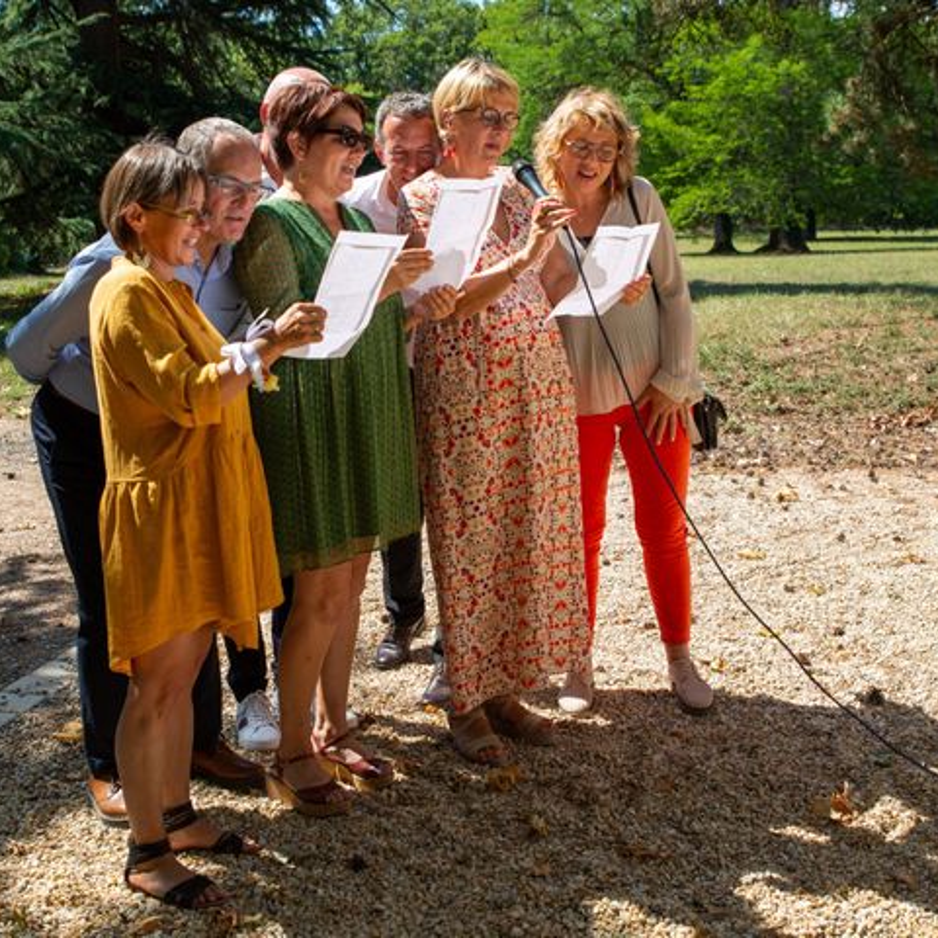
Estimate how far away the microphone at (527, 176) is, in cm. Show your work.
Edges: (518, 160), (538, 198)
Real size across the view ≈ 13.0 cm
Size in the image = sqrt((538 - 518)^2 + (198 - 160)^2) = 43 px
Focal length ≈ 1310 px
Depth = focal length * real size / size in the image = 1310 * 13.0 / 43 = 396.0 cm
